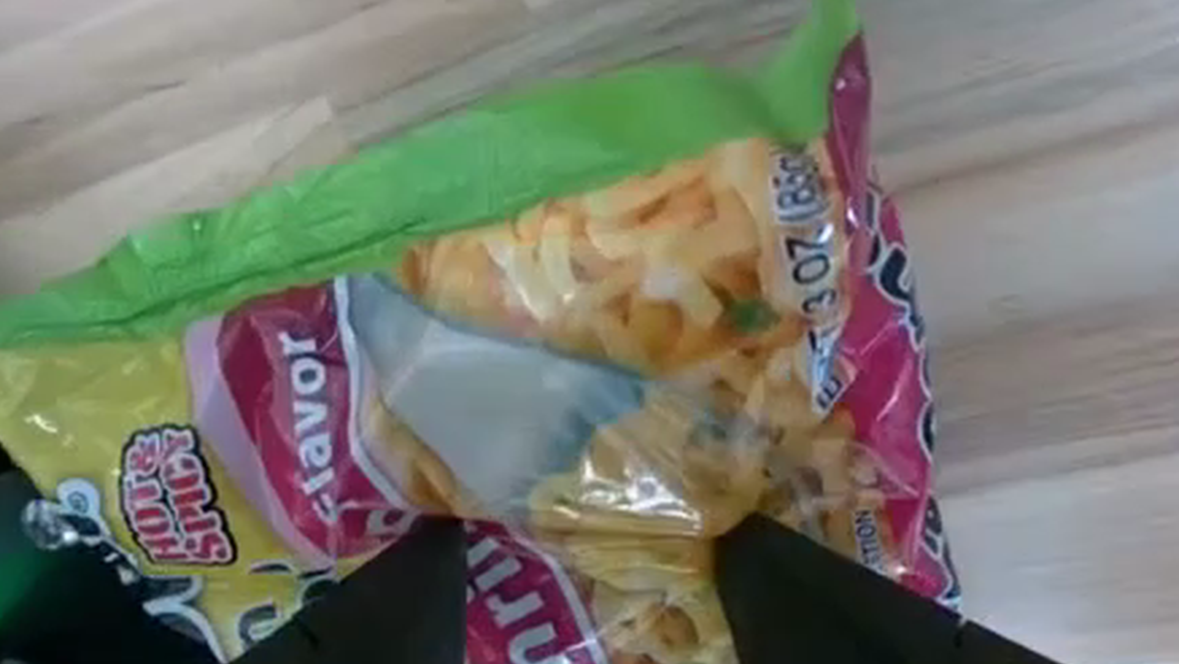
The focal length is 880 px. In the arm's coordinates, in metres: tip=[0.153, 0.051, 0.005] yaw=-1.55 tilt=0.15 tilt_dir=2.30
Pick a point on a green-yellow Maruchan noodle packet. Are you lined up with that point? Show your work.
Green-yellow Maruchan noodle packet: at (589, 368)
Going straight down, the gripper lands at: (599, 553)
Error right in the picture ~ -0.001 m
Error up in the picture ~ 0.028 m
Picture right, in the arm's axes = (cos(yaw), sin(yaw)) = (cos(-1.55), sin(-1.55)) = (0.021, -1.000)
Picture up, in the arm's axes = (-sin(yaw), cos(yaw)) = (1.000, 0.021)
Move = error right * picture right + error up * picture up = -0.001 * (0.021, -1.000) + 0.028 * (1.000, 0.021) = (0.028, 0.002) m
New position = tip + move = (0.153, 0.051) + (0.028, 0.002) = (0.181, 0.053) m
Length of the move = sqrt(0.028**2 + 0.002**2) = 0.028 m
Lined up (within 0.02 m)? 0.028 >= 0.02, so no
